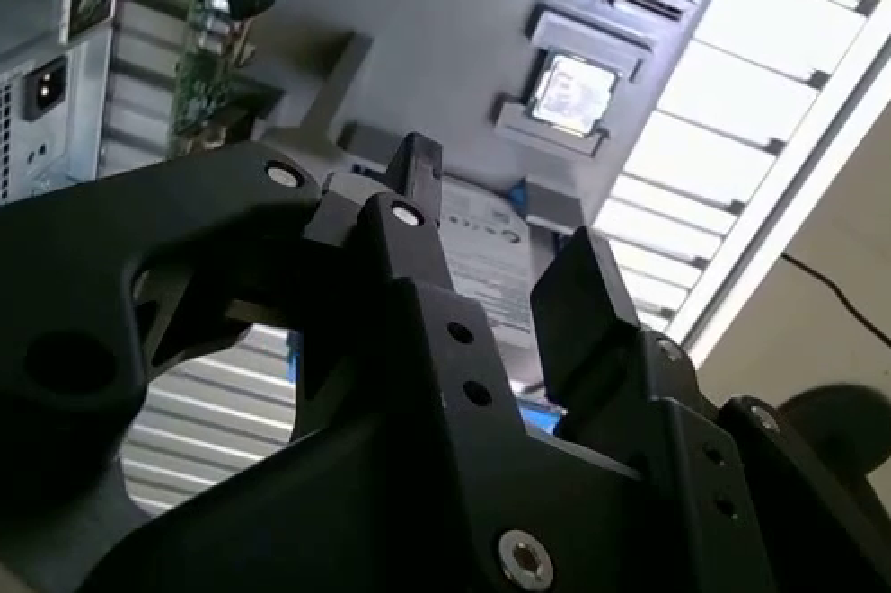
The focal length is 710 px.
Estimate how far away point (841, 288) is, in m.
1.366
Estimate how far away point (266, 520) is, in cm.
6.2
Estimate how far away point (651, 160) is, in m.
0.381
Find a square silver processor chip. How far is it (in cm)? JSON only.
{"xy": [573, 88], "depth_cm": 34.1}
